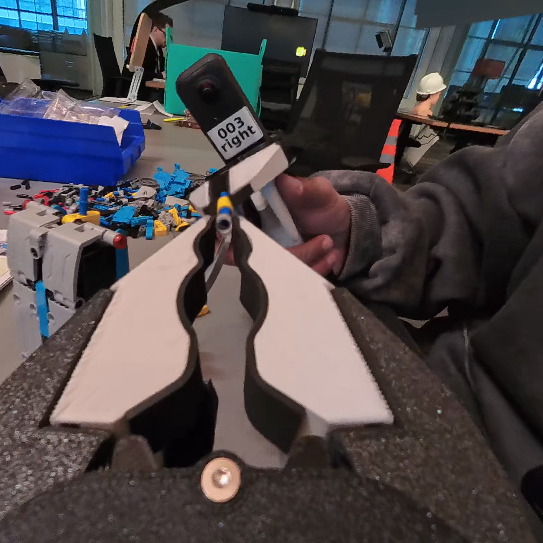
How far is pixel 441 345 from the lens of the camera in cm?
39.1

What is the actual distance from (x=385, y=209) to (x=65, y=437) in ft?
1.07

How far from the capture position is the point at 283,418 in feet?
0.24

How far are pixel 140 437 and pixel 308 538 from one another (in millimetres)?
30

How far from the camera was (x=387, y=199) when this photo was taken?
33.7 cm

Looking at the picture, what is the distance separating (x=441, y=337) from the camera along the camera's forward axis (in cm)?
40.5

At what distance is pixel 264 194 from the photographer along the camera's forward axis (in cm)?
19.5

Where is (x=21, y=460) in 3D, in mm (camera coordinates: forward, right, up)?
(54, -41, -31)

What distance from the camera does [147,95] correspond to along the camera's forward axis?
8.653ft

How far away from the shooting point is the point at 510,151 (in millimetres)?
344

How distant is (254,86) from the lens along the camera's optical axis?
1397 mm

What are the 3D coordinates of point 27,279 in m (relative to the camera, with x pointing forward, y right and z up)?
(0.187, -0.144, -0.004)

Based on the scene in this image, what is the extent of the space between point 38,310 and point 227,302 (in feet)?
0.57

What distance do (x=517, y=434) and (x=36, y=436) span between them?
32.4cm

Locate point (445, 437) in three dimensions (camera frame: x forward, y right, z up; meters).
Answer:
(0.067, 0.029, -0.029)

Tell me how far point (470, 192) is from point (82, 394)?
39.9 centimetres

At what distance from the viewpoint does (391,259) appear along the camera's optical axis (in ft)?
1.11

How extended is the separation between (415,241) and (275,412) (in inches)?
12.21
